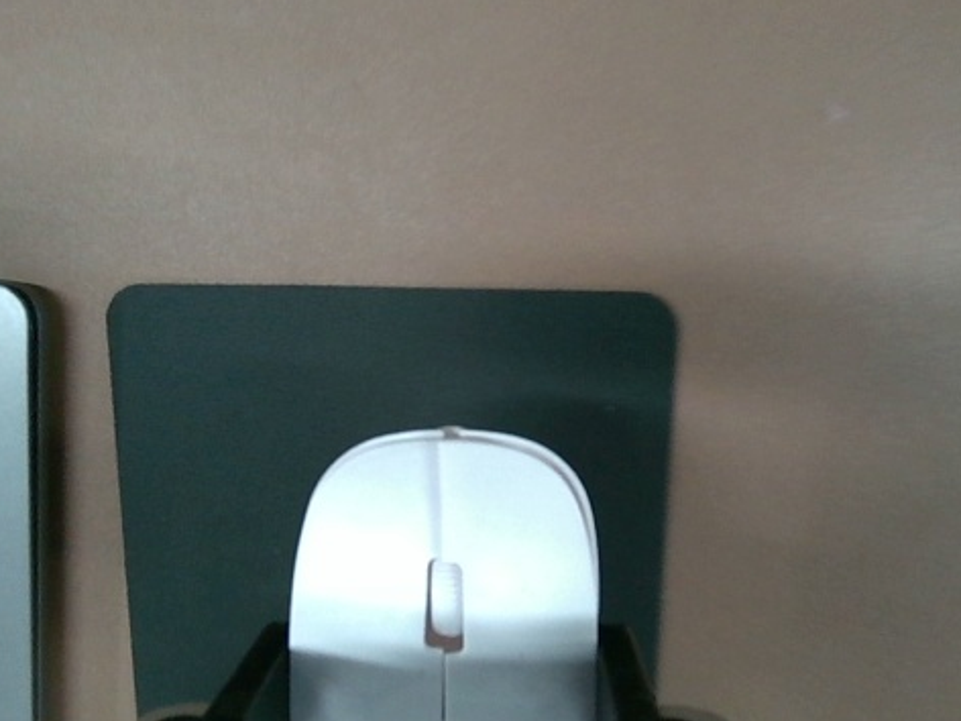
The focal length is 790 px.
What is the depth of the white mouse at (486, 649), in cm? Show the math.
Real size: about 5.4 cm
Opposite edges: (292, 649), (595, 649)
Apparent size = 595 - 292 = 303 px
Depth = focal length * real size / apparent size = 790 * 5.4 / 303 = 14.1 cm
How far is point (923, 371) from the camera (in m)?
0.221
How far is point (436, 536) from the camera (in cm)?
13.9
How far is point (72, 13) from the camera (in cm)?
21.4
